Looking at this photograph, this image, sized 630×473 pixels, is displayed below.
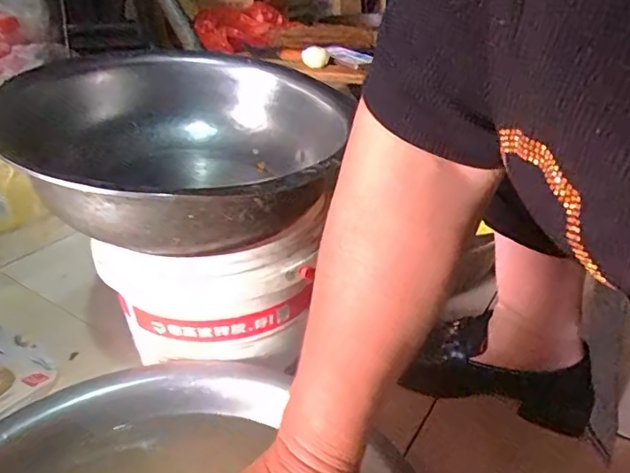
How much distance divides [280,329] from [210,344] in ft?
0.227

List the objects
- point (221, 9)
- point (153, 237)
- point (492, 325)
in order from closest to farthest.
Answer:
point (153, 237) < point (492, 325) < point (221, 9)

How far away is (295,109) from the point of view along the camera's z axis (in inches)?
24.92

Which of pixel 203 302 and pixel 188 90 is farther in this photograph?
pixel 188 90

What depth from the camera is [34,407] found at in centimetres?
46.5

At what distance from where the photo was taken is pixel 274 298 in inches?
19.38

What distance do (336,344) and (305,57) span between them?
847mm

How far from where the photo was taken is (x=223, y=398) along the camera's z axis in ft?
1.645

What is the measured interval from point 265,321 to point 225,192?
0.559 ft

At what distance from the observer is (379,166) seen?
11.34 inches

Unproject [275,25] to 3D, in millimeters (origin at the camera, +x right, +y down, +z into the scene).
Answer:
(-107, -574, 1433)

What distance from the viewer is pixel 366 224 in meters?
0.290

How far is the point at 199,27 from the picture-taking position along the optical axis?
1.312 m

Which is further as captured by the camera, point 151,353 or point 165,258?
point 151,353

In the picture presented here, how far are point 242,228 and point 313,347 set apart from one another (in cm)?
14.6

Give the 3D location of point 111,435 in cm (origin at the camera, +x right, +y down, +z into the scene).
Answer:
(-18.4, 17.9, 47.5)

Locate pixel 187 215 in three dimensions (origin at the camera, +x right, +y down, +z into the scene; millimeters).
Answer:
(-99, -16, 406)

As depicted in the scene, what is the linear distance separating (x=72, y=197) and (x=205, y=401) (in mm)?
227

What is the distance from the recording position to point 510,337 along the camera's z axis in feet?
1.872

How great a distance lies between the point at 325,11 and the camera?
5.468 ft

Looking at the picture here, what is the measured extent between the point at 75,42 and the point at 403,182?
0.933 meters

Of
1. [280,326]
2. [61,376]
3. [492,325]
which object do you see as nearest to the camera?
[280,326]

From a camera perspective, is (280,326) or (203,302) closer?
(203,302)
